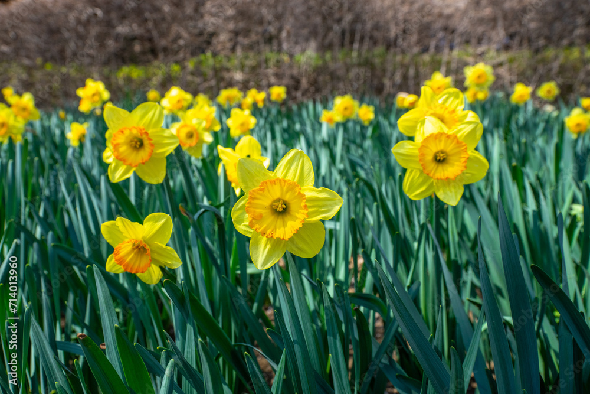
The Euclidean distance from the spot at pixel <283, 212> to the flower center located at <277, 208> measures 0.6 centimeters.
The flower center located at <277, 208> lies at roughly 38.3 centimeters from the camera.
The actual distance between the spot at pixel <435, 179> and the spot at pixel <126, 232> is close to 30.9 centimeters.
